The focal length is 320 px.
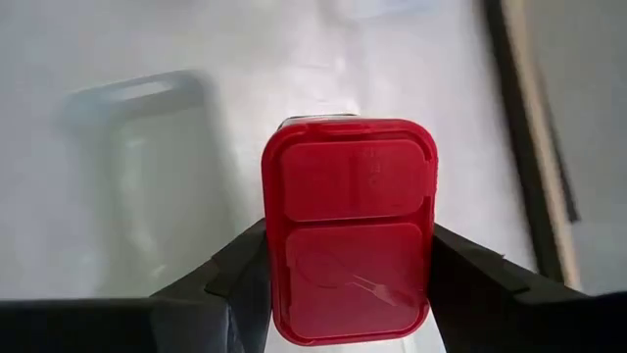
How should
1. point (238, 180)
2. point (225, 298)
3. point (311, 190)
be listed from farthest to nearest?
1. point (238, 180)
2. point (311, 190)
3. point (225, 298)

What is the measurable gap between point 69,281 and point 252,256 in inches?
14.27

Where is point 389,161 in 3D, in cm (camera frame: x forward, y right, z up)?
(8.3, 1.9, 0.4)

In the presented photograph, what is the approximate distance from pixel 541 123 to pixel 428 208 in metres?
0.34

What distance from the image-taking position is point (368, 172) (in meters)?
0.08

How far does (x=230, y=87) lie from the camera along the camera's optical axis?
1.136 feet

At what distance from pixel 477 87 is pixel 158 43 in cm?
35.6

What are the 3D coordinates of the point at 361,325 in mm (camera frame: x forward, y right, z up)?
(91, 12, -42)

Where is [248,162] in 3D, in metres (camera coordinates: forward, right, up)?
(0.342, -0.074, 0.017)

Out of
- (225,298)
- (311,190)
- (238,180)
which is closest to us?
(225,298)

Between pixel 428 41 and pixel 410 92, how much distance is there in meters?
0.06

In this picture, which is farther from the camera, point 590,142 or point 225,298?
point 590,142

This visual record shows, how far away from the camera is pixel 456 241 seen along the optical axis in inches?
3.42

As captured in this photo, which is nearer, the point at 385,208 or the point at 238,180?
the point at 385,208

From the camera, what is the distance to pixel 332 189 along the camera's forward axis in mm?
83

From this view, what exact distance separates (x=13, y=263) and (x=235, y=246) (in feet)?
1.28

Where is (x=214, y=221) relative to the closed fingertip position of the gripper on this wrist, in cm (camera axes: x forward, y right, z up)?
(22.8, -12.0, -2.6)

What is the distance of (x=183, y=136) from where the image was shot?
34.0 centimetres

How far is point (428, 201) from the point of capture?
8.6 centimetres

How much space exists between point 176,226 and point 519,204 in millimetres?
372

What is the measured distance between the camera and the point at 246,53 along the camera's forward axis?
1.144 feet

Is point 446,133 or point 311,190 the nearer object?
point 311,190

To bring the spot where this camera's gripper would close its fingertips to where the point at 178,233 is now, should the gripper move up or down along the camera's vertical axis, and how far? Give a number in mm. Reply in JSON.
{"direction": "down", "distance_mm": 40}

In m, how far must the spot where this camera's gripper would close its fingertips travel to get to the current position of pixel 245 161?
0.25

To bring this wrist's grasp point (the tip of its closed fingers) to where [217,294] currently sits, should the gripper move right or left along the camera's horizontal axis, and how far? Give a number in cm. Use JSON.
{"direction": "left", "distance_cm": 2.9}

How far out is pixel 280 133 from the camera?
83 millimetres

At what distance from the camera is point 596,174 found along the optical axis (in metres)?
0.35
